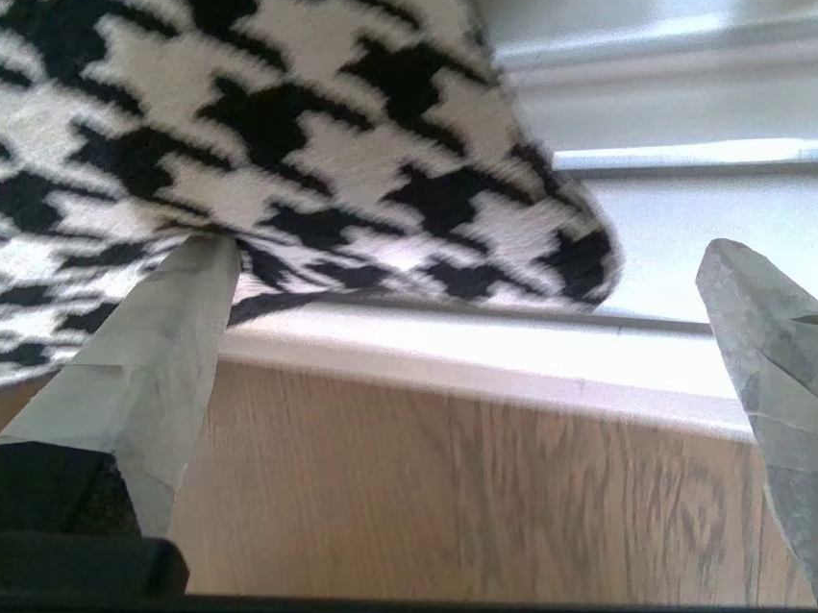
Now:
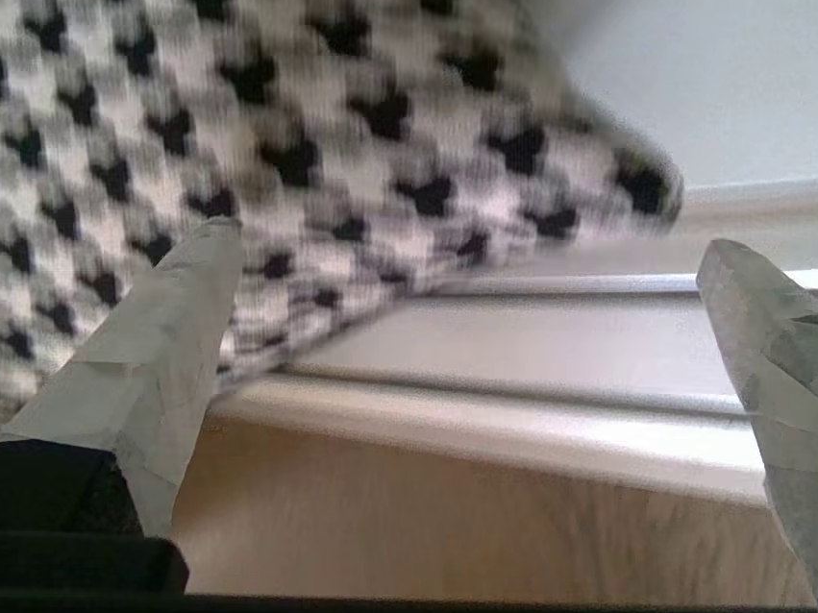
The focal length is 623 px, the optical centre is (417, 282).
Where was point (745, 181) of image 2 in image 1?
[650, 21]
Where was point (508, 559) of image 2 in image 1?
[391, 490]
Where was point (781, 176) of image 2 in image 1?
[693, 14]
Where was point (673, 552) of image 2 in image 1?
[561, 478]
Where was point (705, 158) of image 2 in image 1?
out of view
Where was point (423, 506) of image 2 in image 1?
[301, 435]
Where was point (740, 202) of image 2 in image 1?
[643, 51]
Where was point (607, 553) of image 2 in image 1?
[492, 481]
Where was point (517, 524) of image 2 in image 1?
[400, 451]
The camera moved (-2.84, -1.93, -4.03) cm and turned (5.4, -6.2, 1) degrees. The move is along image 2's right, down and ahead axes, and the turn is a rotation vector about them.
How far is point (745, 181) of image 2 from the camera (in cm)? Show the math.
In image 1: (650, 21)
Lens distortion: small
With the camera's turn undone = (650, 21) rotated by (-5.4, 6.2, -1) degrees = (716, 73)
Shift in y = 73 − 181 = -108 px
Pixels from centre = 73 − 282 = -209 px
Depth = (focal length × move down − pixels from centre × move ahead) ÷ shift = (623 × (-1.93) − (-209) × (-4.03)) ÷ (-108) = (-1202.39 − 842.27) ÷ (-108) = -2044.66 ÷ (-108) = 18.9 cm
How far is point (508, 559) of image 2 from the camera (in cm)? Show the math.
In image 1: (391, 490)
Lens distortion: small
With the camera's turn undone = (391, 490) rotated by (-5.4, 6.2, -1) degrees = (463, 558)
Shift in x = 463 − 508 = -45 px
Pixels from centre = 463 − 417 = 46 px
Depth = (focal length × move right − pixels from centre × move ahead) ÷ shift = (623 × (-2.84) − 46 × (-4.03)) ÷ (-45) = (-1769.32 − (-185.38)) ÷ (-45) = -1583.94 ÷ (-45) = 35.2 cm
